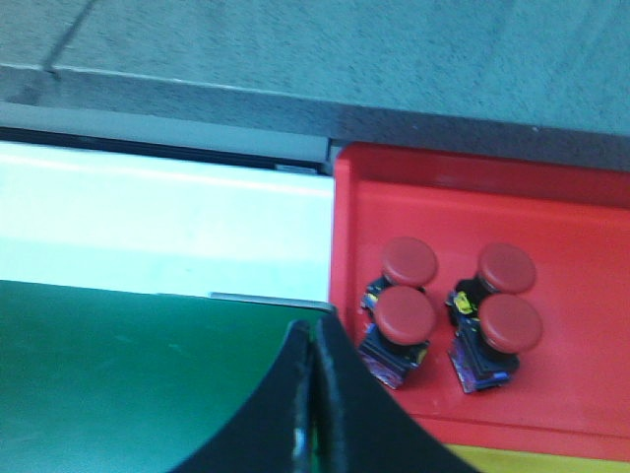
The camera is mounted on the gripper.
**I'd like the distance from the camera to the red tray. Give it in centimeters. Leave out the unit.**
34.2

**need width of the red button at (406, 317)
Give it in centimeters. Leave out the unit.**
3.6

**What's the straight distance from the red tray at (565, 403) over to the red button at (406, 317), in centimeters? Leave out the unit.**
15.0

